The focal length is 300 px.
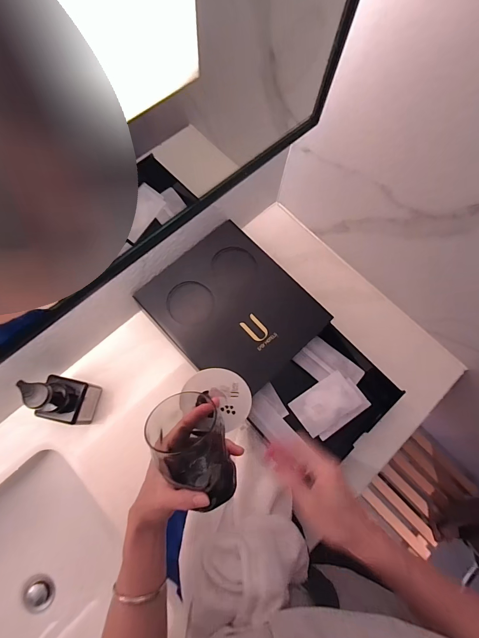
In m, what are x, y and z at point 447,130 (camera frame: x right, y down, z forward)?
(0.236, -0.213, 0.376)

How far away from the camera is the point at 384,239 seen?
541 millimetres

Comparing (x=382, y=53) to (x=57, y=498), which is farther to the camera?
(x=57, y=498)

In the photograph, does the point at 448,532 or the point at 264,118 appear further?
the point at 448,532

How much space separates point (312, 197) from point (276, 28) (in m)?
0.243

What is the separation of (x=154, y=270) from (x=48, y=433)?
1.081 feet

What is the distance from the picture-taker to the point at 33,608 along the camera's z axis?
525 millimetres

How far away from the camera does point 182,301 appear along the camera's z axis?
0.511 m

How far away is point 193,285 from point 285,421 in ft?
0.913

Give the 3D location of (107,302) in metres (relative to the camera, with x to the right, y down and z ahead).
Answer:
(-0.214, -0.025, 0.482)

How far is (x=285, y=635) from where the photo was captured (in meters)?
0.228

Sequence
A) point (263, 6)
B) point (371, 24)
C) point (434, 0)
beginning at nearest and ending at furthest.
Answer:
point (434, 0) < point (371, 24) < point (263, 6)

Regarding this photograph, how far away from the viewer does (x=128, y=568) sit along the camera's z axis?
31.6cm

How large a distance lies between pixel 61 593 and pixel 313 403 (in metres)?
0.627

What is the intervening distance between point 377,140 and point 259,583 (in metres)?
0.580

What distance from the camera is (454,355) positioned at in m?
0.595

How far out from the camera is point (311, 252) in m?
0.652

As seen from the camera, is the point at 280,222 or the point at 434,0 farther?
the point at 280,222

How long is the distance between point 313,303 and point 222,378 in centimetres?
25.1

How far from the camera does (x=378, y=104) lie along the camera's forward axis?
0.407 metres

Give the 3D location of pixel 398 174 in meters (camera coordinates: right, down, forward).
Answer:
(0.217, -0.196, 0.444)

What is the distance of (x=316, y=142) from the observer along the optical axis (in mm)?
511

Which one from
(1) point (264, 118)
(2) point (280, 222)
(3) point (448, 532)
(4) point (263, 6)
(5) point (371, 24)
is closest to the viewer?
(5) point (371, 24)
